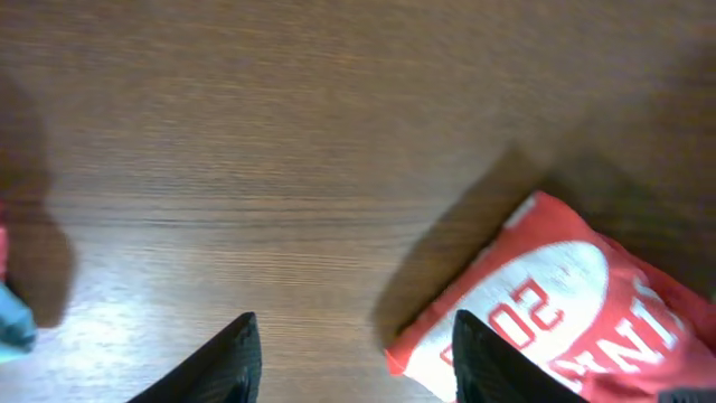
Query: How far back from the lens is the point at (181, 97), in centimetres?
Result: 20.4 centimetres
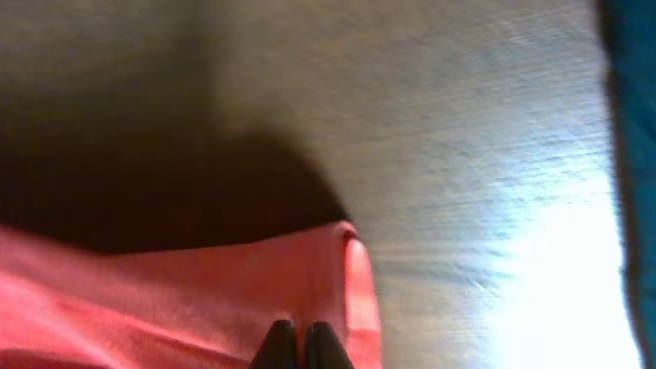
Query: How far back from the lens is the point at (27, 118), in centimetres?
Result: 16.8 centimetres
